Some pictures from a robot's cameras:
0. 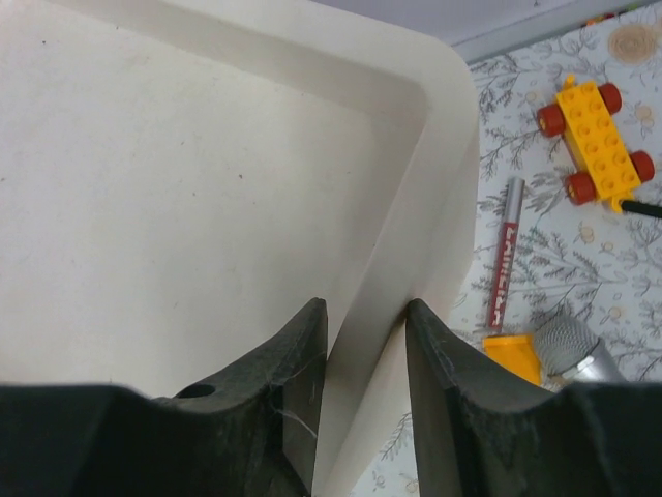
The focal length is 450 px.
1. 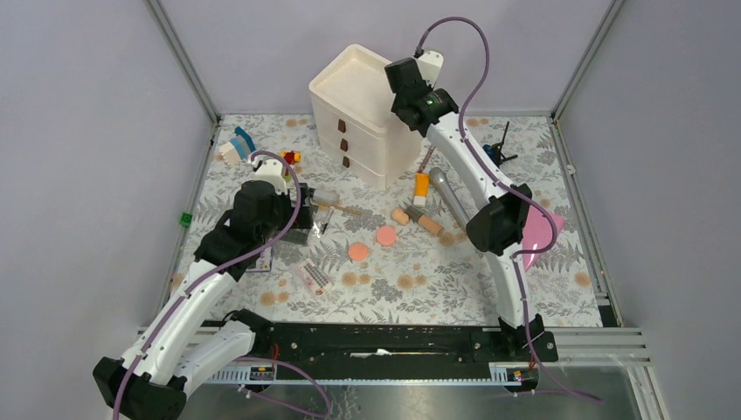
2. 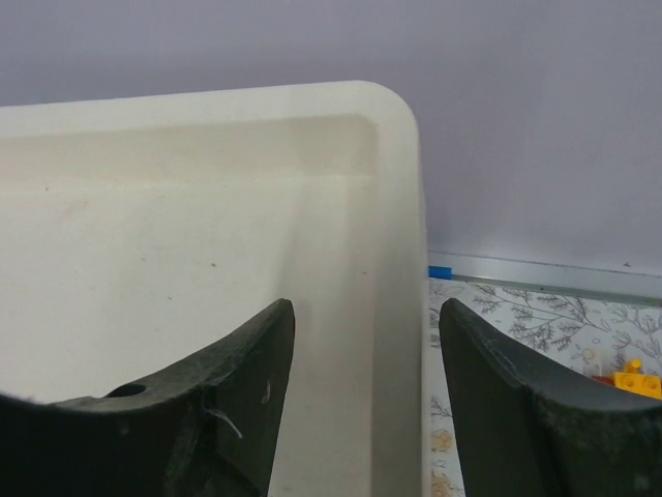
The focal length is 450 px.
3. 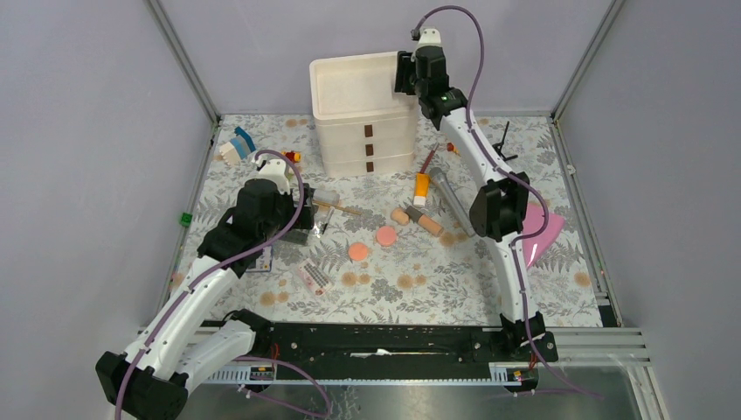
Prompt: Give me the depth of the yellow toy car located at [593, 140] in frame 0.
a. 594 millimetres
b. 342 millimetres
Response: b.

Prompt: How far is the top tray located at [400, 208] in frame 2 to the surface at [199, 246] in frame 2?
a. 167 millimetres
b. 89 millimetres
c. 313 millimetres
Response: b.

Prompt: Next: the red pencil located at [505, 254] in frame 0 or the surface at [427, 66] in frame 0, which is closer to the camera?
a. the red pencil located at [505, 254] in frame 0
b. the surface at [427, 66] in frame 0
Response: b.

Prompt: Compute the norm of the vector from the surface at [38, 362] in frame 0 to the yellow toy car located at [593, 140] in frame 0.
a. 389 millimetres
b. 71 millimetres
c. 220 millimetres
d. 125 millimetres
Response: a.

